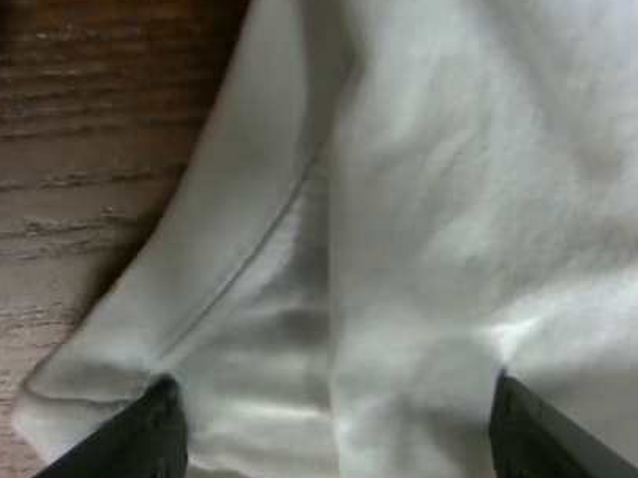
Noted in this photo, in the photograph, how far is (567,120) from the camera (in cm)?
7.4

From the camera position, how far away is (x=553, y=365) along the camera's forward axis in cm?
9.6

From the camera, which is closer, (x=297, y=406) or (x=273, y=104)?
(x=273, y=104)

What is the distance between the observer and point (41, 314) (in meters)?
0.091

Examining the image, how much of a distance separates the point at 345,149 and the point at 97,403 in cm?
6.7

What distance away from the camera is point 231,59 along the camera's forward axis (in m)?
0.071

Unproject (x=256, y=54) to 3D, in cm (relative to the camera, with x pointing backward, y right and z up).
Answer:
(-7.0, -0.8, 2.5)

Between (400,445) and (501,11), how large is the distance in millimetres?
82

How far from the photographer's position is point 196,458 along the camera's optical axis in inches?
4.18

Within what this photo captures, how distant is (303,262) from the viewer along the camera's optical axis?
8.5 centimetres

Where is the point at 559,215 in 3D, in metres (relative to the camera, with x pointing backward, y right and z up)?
(-0.081, 0.039, 0.004)

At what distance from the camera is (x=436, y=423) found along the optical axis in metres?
0.101

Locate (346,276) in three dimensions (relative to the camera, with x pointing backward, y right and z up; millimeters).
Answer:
(-85, 5, -6)

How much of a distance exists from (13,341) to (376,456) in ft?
0.237

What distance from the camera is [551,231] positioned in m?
0.082

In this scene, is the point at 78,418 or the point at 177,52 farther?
the point at 78,418

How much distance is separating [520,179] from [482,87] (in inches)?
0.63

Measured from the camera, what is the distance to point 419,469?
0.353 ft

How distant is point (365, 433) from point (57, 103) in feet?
0.261

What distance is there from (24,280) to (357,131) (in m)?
0.060
